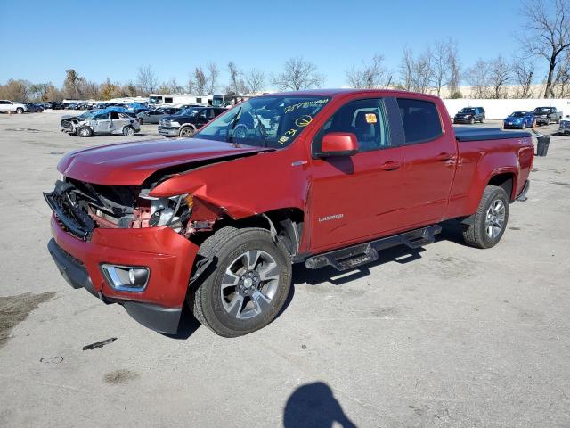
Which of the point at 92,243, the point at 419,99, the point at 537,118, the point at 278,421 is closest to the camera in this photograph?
the point at 278,421

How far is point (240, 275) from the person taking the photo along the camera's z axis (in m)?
3.49

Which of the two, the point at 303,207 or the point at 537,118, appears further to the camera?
the point at 537,118

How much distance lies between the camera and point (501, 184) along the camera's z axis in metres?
6.30

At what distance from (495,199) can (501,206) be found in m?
0.27

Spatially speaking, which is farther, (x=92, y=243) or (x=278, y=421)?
(x=92, y=243)

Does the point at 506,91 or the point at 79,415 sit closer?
the point at 79,415

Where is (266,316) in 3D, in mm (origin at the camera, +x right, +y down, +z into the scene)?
(-149, 841, 3697)

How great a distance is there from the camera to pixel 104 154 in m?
3.60

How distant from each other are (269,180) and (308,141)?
1.93 ft

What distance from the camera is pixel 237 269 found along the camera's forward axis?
11.7ft

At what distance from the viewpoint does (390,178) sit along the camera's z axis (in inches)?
173

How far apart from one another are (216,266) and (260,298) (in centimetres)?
57

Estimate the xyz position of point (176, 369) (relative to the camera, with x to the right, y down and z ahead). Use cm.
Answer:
(-76, 109, 318)

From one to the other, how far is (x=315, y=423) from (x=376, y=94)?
3116 millimetres

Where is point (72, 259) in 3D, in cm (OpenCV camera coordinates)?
(-165, 36, 351)

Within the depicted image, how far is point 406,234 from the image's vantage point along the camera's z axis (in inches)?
189

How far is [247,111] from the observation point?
4711 mm

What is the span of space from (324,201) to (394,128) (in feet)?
4.09

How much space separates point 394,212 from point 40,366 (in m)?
3.33

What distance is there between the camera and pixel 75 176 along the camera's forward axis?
3408 millimetres

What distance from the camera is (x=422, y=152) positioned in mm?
4715

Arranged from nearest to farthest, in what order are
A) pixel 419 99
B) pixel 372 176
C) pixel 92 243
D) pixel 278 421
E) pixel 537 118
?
pixel 278 421 < pixel 92 243 < pixel 372 176 < pixel 419 99 < pixel 537 118
